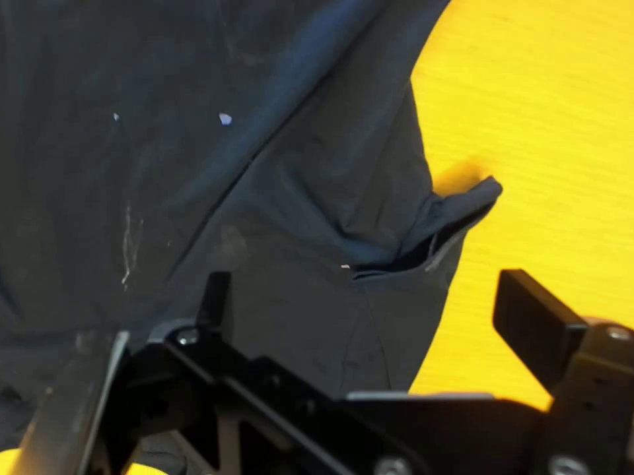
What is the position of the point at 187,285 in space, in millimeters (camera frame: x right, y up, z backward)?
(-91, -34, -335)

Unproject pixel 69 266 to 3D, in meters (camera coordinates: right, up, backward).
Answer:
(-0.166, -0.020, -0.314)

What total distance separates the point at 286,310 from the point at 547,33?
25.8cm

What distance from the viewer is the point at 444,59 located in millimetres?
323

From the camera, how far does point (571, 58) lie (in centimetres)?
34.3

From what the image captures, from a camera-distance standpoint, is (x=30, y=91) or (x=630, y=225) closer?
(x=30, y=91)

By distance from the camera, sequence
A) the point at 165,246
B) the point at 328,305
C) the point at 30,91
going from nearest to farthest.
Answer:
1. the point at 30,91
2. the point at 165,246
3. the point at 328,305

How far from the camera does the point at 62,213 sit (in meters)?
0.302

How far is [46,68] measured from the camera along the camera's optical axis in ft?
0.900

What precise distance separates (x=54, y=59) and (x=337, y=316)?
25.3cm

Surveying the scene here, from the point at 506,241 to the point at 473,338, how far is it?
8.3 centimetres

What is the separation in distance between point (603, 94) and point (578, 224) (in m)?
0.096

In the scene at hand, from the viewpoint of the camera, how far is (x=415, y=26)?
311 mm

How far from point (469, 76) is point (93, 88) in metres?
0.240

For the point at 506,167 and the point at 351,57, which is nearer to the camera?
the point at 351,57

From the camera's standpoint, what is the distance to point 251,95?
0.303m

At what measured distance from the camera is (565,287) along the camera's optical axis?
15.88 inches

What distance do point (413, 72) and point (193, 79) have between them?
0.141 m

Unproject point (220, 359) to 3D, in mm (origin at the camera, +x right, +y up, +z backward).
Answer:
(-20, -26, -100)

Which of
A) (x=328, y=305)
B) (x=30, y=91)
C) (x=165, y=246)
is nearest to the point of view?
(x=30, y=91)

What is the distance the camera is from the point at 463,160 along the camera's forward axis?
0.349 meters

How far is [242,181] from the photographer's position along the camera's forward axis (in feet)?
1.046

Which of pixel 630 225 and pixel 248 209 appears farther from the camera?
pixel 630 225
